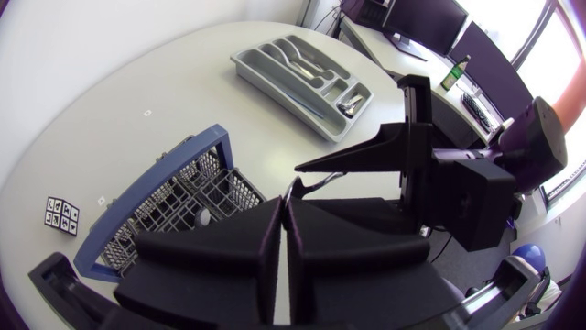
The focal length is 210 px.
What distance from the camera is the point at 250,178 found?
39.8cm

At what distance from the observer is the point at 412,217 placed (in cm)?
12.6

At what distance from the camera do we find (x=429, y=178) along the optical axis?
4.54 inches

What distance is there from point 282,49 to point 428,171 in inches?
24.64

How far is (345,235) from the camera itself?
0.051 m

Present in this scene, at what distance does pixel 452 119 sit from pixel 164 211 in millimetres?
2375

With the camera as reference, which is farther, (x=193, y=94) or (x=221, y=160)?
(x=193, y=94)

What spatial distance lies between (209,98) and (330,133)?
304 millimetres

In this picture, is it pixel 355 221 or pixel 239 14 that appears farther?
pixel 239 14

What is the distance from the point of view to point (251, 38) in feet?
2.243

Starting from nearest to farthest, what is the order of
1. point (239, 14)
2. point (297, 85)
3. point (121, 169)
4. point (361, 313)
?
point (361, 313) → point (121, 169) → point (297, 85) → point (239, 14)

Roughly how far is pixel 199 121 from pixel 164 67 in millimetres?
256

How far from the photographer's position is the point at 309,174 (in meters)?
0.429

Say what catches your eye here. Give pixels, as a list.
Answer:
- drawer tray (261, 71)

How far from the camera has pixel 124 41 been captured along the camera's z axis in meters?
0.438

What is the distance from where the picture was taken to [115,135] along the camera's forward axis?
1.199 feet

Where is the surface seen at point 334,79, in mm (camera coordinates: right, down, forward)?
(146, -203, 566)

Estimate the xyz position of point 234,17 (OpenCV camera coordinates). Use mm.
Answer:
(-224, -595, 786)
